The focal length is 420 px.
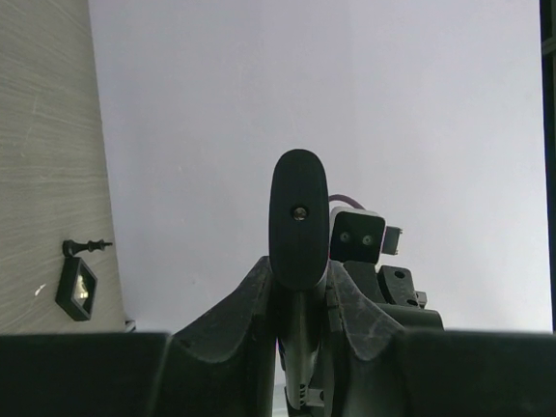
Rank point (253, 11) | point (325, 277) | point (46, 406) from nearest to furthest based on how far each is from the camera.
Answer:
1. point (46, 406)
2. point (325, 277)
3. point (253, 11)

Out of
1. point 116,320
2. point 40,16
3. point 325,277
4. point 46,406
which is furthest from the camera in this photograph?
point 116,320

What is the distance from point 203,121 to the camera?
2.756 ft

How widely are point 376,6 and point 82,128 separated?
24.07 inches

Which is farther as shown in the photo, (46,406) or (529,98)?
(529,98)

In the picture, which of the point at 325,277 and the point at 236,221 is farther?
the point at 236,221

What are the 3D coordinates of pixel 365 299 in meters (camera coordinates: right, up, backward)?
(0.021, -0.022, -0.098)

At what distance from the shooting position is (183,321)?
87.0 cm

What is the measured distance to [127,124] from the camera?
828mm

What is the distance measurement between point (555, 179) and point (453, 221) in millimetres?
2055

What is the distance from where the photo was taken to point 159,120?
0.833m

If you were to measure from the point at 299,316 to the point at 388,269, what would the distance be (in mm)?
203

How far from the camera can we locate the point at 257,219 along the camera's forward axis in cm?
86.4

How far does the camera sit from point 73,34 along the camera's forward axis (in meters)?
0.712

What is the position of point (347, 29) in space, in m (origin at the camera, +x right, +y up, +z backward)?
(0.142, 0.365, -0.843)

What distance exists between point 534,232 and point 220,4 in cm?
83.0

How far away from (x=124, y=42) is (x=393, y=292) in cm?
75.8

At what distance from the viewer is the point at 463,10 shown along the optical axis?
0.853 m

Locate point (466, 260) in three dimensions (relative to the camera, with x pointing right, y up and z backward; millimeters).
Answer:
(420, -115, -898)

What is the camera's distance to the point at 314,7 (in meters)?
0.835

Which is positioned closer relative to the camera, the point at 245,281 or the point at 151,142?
the point at 245,281

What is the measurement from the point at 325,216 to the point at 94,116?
76.5 cm

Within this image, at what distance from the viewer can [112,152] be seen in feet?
2.723
